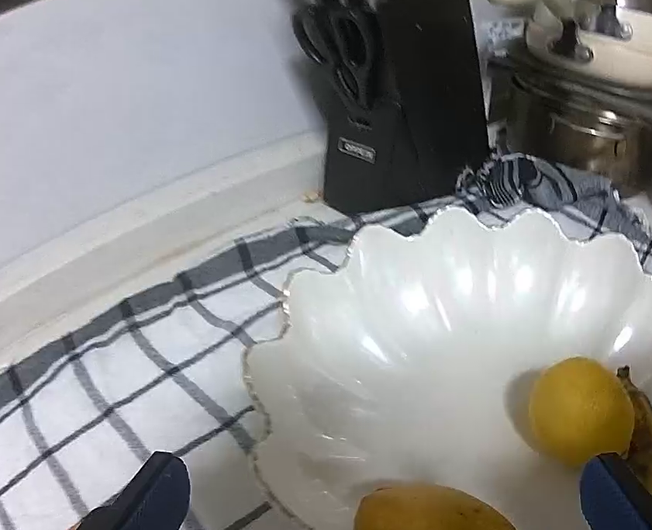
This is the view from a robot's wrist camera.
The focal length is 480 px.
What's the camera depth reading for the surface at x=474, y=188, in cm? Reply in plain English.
The camera depth at the surface at x=474, y=188 is 45.7 centimeters.
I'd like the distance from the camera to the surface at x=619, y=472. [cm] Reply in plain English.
The surface at x=619, y=472 appears at a camera distance of 8.1 centimeters.
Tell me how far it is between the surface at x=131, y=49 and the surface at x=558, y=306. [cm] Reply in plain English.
The estimated distance from the surface at x=558, y=306 to the surface at x=131, y=49 is 37.4 centimeters.
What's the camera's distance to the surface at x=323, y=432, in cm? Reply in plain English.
The surface at x=323, y=432 lies at roughly 23.9 centimeters from the camera.
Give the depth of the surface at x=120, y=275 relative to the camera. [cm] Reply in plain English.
The z-distance from the camera to the surface at x=120, y=275 is 39.3 centimeters.
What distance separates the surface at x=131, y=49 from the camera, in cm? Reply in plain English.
By my estimate, the surface at x=131, y=49 is 32.7 centimeters from the camera.
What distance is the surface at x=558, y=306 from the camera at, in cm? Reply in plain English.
Measured from the camera, the surface at x=558, y=306 is 30.4 centimeters away.
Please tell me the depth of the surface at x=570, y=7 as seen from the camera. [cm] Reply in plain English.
In this image, the depth of the surface at x=570, y=7 is roughly 36.0 centimeters.
